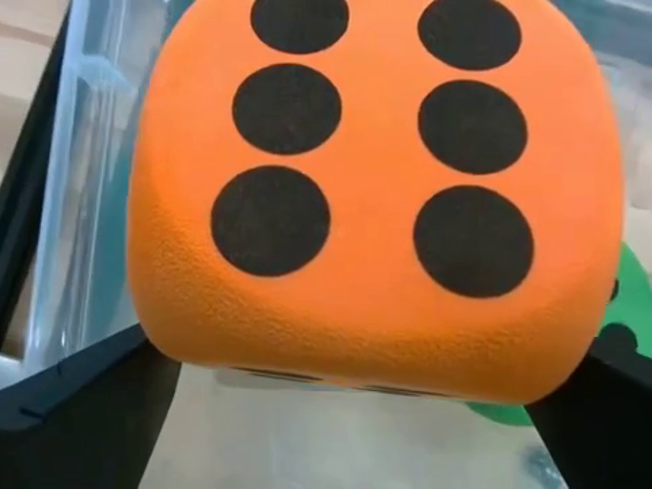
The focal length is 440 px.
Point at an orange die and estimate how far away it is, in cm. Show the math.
Pixel: (376, 190)
Opposite edges: (131, 202), (622, 202)
Apparent size = 622 - 131 = 491 px
Real size ≈ 7.4 cm
Depth = focal length · real size / apparent size = 440 · 7.4 / 491 = 6.6 cm
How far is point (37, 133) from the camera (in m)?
0.247
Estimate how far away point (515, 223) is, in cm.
6.3
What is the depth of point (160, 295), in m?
0.065
